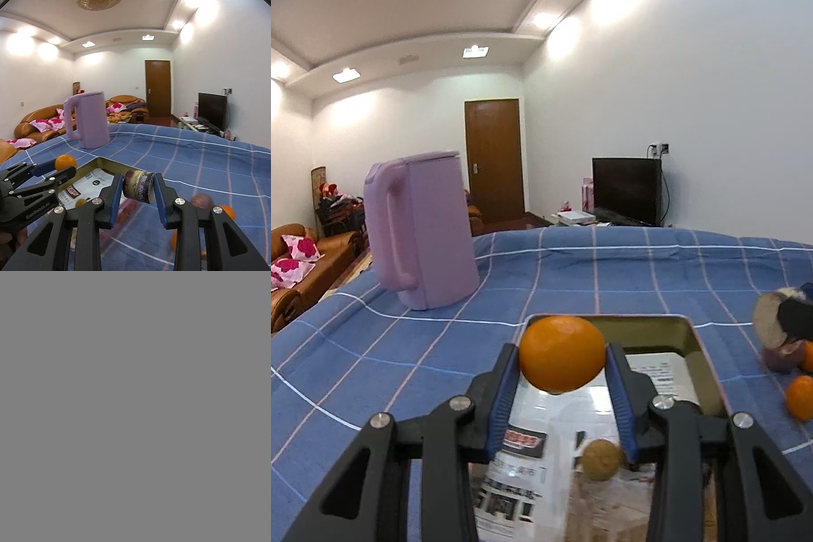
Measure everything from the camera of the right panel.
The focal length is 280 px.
> What distance is the metal tray at 697,348 from the camera at?
About 189 mm.
> What distance is the spot at pixel 692,369 from the camera at?
About 198 mm.
> What distance is the spot at pixel 455,499 from the camera at?
About 41 mm.
> What distance is the spot at pixel 607,237 from the camera at?
About 441 mm.
> What distance is the spot at pixel 549,387 from the camera at?
About 106 mm.
> What distance is the spot at pixel 611,265 from the camera at?
About 417 mm.
> how far away is the spot at pixel 607,237 from the metal tray at 697,348
Estimated: 278 mm.
> which is deeper the spot at pixel 622,262 or the spot at pixel 357,207
The spot at pixel 357,207 is further away.
